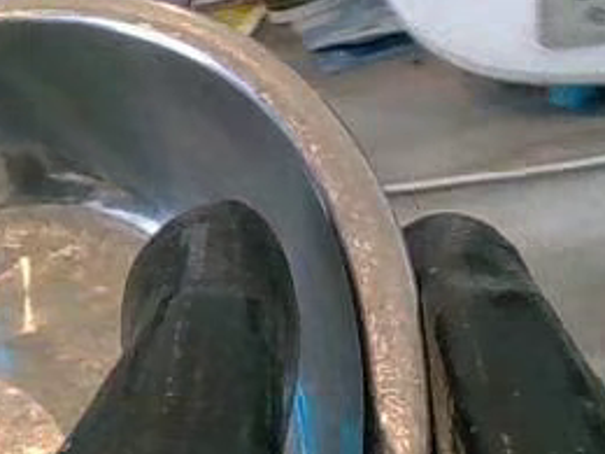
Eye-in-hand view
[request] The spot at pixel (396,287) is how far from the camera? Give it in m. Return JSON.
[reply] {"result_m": 0.087}
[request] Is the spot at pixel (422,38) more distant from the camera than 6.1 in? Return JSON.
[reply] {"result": true}
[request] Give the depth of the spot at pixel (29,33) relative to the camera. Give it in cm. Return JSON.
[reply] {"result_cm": 14.2}
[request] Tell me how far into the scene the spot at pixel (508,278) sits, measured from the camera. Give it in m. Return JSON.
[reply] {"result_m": 0.084}
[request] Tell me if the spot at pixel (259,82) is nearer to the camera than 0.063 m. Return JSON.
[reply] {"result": false}
